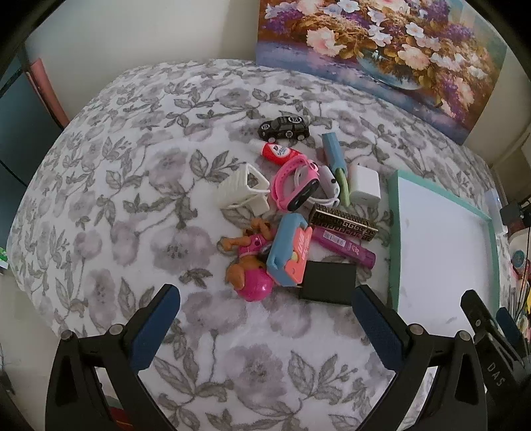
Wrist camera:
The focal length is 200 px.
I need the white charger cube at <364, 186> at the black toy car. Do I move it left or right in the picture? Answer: Left.
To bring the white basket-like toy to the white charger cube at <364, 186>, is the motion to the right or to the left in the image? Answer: Right.
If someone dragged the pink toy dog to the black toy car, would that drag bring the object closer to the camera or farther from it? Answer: Farther.
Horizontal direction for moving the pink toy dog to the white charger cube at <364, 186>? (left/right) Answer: Right.
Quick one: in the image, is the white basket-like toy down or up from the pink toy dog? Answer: Up.
